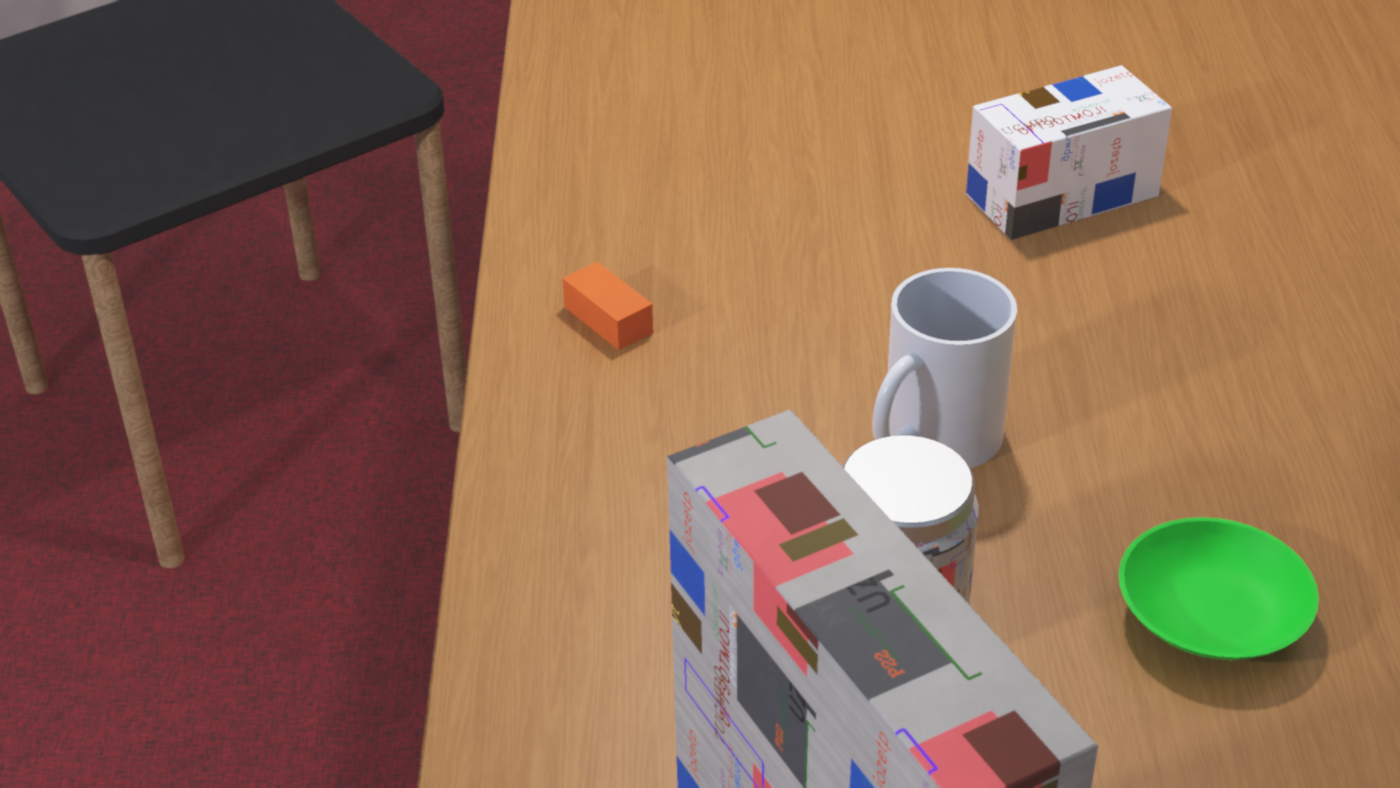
I'm trying to figure out if the box seen at (1067, 151) or the mug seen at (949, 373) is closer to the camera. Which? the mug
distance camera the block seen at (608, 305)
[cm] 137 centimetres
When you look at this picture and think about how far things are from the camera, which would you say is nearer, the surface at (285, 430) or the bowl seen at (1218, 588)? the bowl seen at (1218, 588)
The bowl seen at (1218, 588) to the mug seen at (949, 373), how far? [cm] 20 centimetres
